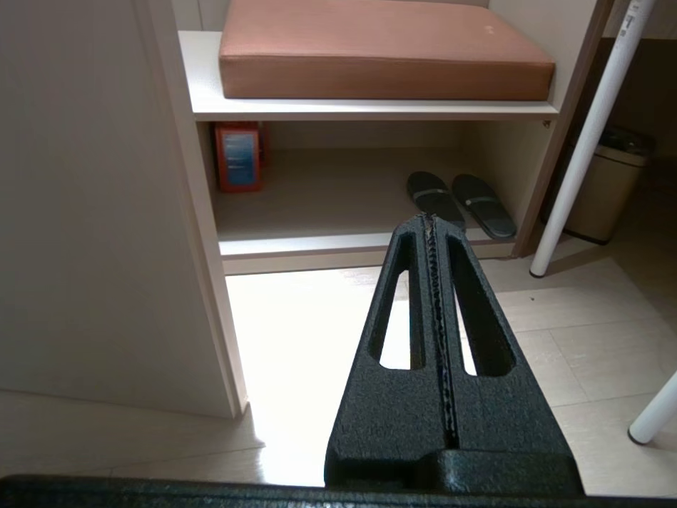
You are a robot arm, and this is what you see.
Guess how far point (x=505, y=96) is from the lens.
Answer:
1012mm
Depth check: which is nearer the camera, point (x=170, y=285) or point (x=606, y=188)?
Answer:
Point (x=170, y=285)
please estimate depth for point (x=617, y=300)
Answer:
1135mm
